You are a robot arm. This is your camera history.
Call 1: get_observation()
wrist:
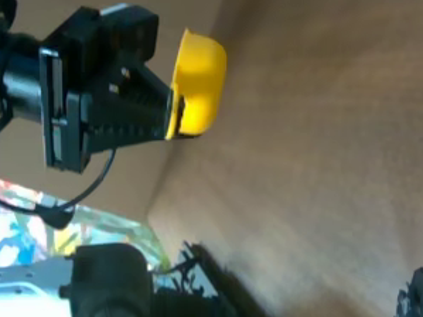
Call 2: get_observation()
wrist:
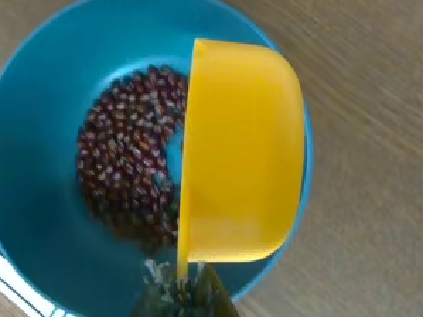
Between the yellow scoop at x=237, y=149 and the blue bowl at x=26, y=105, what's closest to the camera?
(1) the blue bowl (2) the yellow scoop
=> (2)
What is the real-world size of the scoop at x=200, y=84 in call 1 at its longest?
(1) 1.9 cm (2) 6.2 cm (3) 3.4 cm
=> (2)
